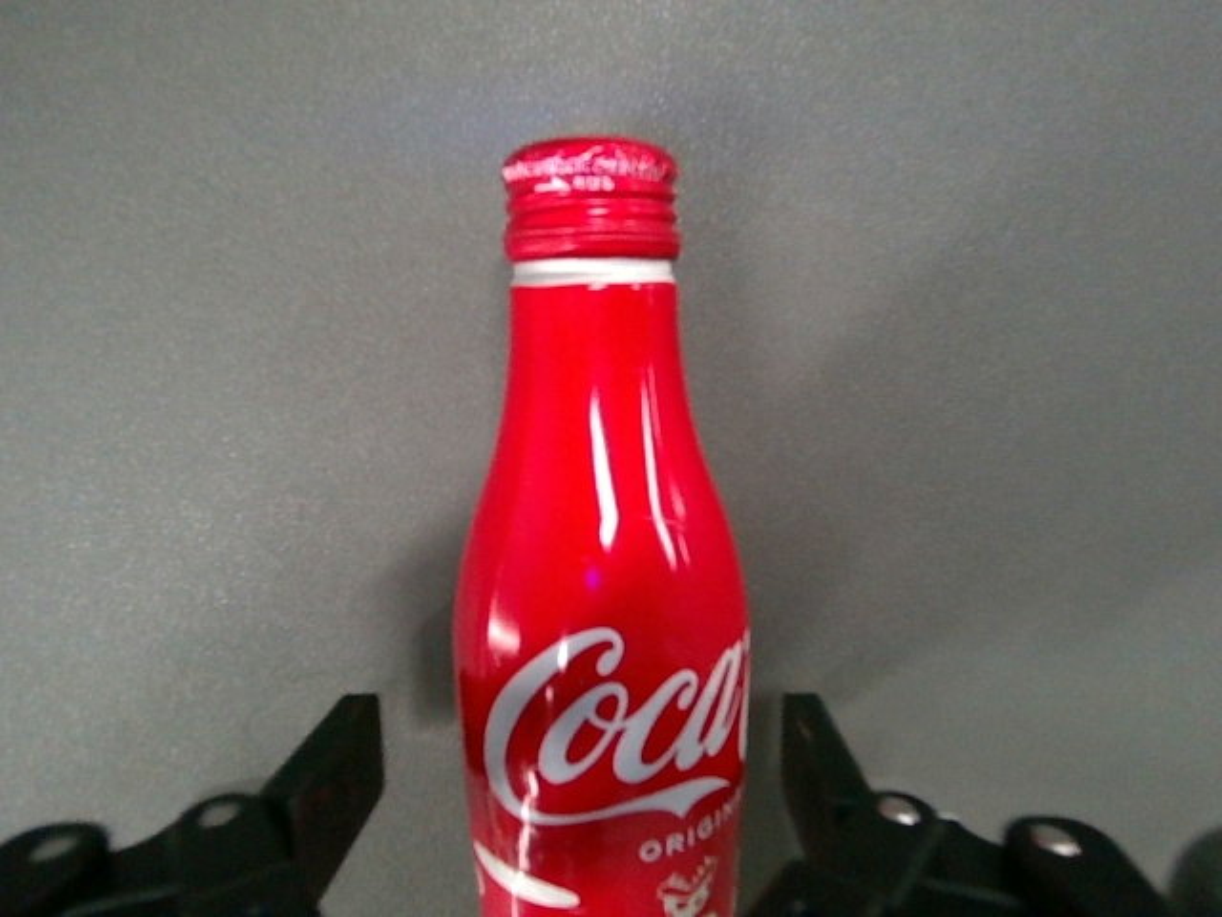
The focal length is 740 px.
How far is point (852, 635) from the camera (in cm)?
15.6
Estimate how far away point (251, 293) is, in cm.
13.7
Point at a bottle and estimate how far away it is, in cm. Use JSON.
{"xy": [600, 606], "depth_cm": 10.5}
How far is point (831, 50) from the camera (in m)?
0.136
